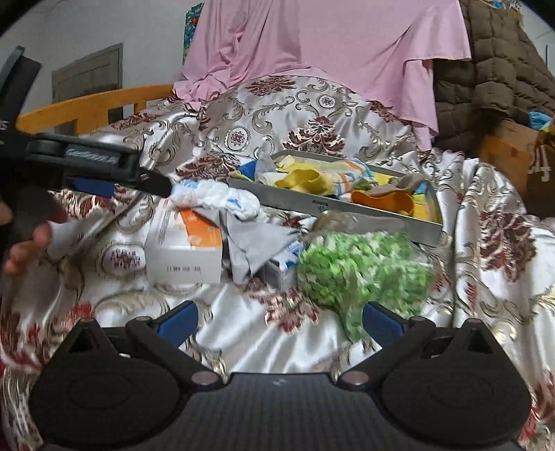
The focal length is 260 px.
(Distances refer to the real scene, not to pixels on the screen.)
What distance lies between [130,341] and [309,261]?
20.3cm

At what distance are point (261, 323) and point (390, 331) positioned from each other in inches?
6.12

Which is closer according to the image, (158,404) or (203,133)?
(158,404)

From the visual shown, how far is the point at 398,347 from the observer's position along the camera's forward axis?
6.9 cm

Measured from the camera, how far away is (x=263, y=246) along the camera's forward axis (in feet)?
0.941

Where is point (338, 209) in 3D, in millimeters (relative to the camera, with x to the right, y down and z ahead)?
(83, -46, 363)

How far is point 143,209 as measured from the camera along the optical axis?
0.348 m

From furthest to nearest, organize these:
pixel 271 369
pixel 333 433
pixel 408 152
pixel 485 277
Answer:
1. pixel 408 152
2. pixel 485 277
3. pixel 271 369
4. pixel 333 433

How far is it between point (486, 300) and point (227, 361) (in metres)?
0.304

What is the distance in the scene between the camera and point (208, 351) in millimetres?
196

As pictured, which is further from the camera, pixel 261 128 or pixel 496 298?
pixel 261 128

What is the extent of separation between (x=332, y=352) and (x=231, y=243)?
14.7cm

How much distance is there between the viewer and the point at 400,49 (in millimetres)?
777

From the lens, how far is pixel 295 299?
0.261 metres

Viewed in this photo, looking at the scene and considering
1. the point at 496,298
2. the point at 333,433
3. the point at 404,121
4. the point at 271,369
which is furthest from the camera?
the point at 404,121

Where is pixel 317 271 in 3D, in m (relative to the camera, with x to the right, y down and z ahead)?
(0.037, 0.030, 0.254)

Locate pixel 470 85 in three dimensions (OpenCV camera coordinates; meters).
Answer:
(0.617, -0.507, 0.545)

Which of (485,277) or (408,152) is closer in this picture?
(485,277)

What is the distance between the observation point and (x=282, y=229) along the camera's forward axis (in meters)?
0.315

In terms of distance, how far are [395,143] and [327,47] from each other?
0.617 m

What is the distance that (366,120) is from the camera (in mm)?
641

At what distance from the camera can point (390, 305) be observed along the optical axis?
0.223m

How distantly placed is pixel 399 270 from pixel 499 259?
21.6 centimetres
